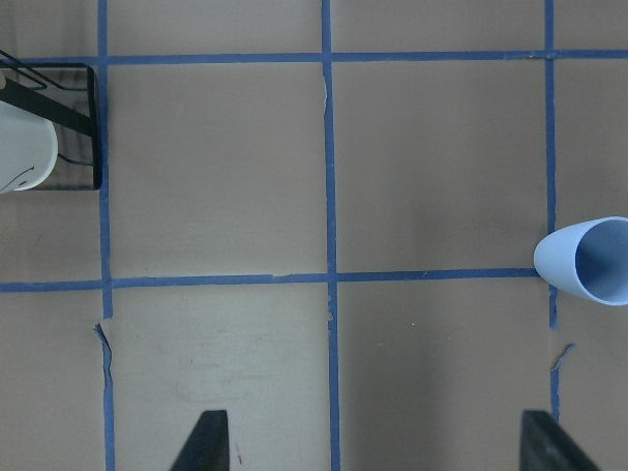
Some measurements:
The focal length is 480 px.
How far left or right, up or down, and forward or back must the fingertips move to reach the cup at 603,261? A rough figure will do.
262 millimetres right, 8 millimetres up, 337 millimetres forward
